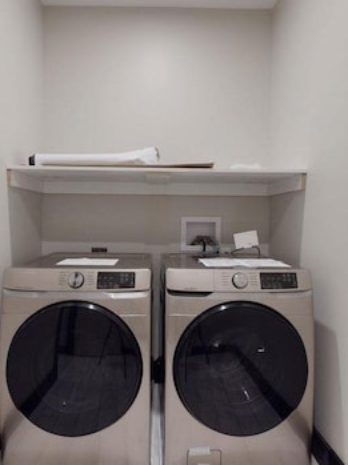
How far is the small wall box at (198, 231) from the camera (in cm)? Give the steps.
Edges: (180, 234), (221, 234)
True size ≈ 25.0 cm
Size in pixels = 221 - 180 = 41 px
Focal length ≈ 340 px
Distance from the camera = focal length × true size / size in pixels = 340 × 25.0 / 41 = 207.3 cm
